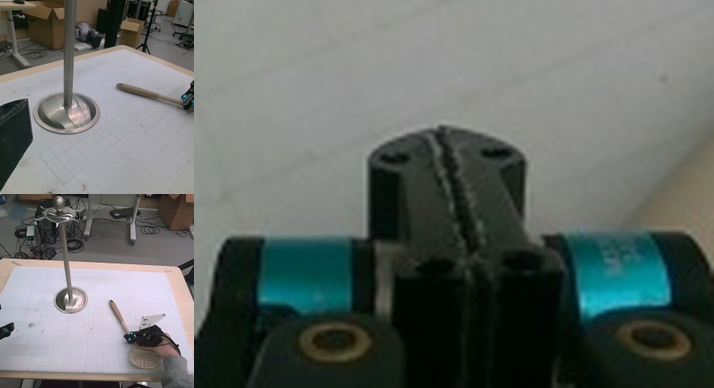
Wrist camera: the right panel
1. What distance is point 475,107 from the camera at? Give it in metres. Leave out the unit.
0.129
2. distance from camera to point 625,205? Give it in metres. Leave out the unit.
0.109
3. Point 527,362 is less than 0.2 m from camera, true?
Yep
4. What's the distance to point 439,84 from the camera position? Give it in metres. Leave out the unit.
0.131
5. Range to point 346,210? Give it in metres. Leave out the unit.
0.121
